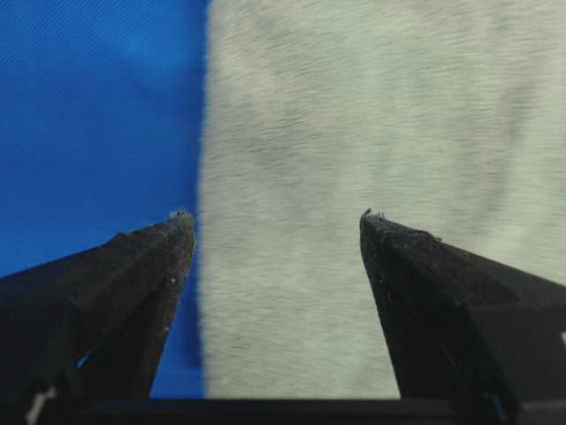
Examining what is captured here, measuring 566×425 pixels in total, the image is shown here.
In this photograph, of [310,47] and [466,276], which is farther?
[310,47]

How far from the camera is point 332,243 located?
224mm

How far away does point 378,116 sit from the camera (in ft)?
0.686

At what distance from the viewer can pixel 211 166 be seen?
0.222 metres

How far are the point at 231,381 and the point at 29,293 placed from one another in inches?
6.42

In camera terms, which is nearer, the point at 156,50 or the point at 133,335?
the point at 133,335

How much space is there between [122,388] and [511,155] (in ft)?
0.522

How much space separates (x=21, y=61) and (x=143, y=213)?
76mm

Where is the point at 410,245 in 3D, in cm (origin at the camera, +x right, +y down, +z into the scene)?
(3.2, 0.8, 12.9)

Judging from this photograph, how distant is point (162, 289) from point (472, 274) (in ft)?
0.248

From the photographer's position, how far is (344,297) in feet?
0.755

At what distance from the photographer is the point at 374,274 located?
154 mm

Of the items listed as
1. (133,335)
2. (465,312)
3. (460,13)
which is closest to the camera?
(465,312)

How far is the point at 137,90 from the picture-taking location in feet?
0.713

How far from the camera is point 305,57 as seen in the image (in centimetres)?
20.6

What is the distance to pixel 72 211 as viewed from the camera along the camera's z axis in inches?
9.43

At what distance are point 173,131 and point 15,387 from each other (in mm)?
148

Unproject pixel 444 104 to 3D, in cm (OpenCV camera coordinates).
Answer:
(6.3, -3.8, 20.5)

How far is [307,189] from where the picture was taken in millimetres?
220

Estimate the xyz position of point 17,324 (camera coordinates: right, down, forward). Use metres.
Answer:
(-0.041, 0.019, 0.090)

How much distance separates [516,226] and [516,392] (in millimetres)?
142

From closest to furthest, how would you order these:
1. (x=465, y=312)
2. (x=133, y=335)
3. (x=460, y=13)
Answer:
(x=465, y=312)
(x=133, y=335)
(x=460, y=13)

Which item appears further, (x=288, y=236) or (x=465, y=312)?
(x=288, y=236)
